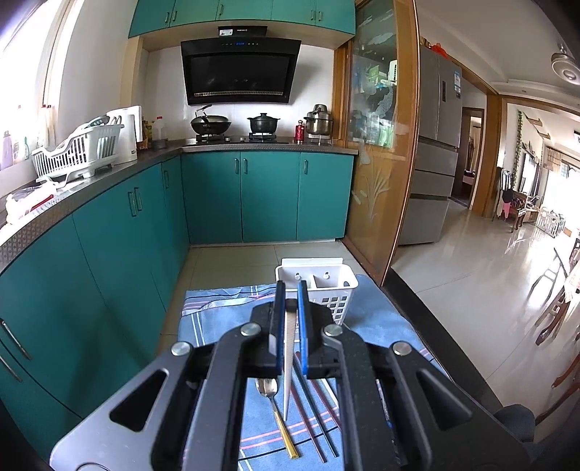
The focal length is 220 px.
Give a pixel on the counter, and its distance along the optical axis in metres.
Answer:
[235,146], 1.369 metres

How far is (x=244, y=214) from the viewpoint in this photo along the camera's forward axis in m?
1.61

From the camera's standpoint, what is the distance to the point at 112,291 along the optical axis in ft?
1.70

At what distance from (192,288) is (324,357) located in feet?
4.38

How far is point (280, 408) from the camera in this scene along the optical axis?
288 millimetres

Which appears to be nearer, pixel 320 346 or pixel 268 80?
pixel 320 346

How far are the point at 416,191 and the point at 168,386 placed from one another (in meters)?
1.93

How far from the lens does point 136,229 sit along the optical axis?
728 millimetres

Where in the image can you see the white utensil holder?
(326,286)

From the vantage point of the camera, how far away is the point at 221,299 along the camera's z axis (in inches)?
20.70

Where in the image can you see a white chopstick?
(289, 362)

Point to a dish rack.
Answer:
(78, 150)

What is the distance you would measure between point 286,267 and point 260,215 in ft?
4.09

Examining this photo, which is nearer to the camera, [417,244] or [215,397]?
[215,397]

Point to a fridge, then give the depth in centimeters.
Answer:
[435,145], 147.1 centimeters

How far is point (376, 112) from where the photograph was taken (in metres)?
1.28

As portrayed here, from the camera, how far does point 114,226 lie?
56.0 centimetres

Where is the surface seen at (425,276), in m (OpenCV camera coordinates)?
(1.025, 0.354, 1.450)

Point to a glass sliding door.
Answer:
(381, 145)

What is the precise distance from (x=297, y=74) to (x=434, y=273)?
2071 millimetres

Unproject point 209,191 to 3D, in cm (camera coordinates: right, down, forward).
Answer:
(-56.7, -26.9, 147.4)

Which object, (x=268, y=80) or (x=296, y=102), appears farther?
(x=296, y=102)

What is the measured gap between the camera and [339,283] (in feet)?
1.47
